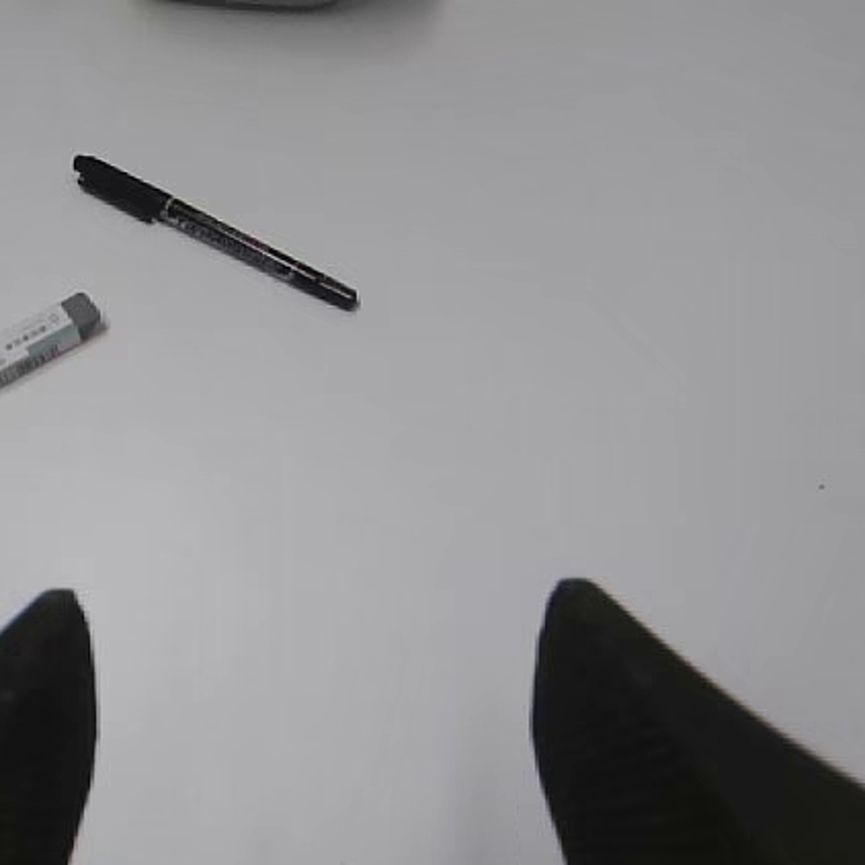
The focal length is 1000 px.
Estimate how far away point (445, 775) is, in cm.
32.3
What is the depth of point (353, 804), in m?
0.319
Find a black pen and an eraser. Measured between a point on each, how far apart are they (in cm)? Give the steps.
Black pen: pixel (103, 179), depth ≈ 42.7 cm
Eraser: pixel (52, 333), depth ≈ 38.9 cm
Difference across the image ≈ 7.0 cm
Depth difference = 42.7 - 38.9 = 3.8 cm
Distance = sqrt(difference across the image^2 + depth difference^2) = sqrt(7.0^2 + 3.8^2) = 8.0 cm
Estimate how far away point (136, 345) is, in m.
0.399
